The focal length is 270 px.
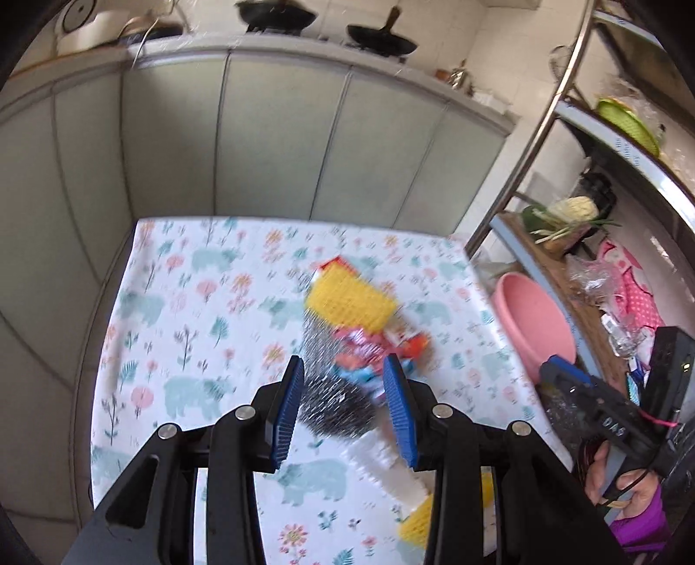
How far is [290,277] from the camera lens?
31.0 centimetres

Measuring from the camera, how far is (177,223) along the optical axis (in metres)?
0.30

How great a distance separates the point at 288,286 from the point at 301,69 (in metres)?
0.76

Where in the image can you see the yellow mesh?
(347, 301)

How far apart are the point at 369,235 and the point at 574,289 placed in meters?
0.51

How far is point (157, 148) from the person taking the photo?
655 mm

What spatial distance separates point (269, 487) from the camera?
0.534 ft

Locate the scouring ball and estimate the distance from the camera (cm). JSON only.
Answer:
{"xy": [336, 404], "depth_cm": 17.9}

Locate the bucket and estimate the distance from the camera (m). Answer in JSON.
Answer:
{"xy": [536, 321], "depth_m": 0.490}

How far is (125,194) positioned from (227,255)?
2.855 feet

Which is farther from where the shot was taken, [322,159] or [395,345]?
[322,159]

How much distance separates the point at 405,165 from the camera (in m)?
0.98

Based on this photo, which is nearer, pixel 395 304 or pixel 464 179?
pixel 395 304

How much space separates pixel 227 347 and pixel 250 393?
50 millimetres

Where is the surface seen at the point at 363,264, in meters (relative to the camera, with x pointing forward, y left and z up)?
(0.362, -0.024, 0.043)

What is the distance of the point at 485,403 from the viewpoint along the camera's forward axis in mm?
267

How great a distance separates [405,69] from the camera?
25.47 inches

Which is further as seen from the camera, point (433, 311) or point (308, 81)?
point (308, 81)

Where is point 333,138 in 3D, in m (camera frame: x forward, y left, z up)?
(0.837, 0.043, 0.558)

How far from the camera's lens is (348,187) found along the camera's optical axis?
1020 millimetres
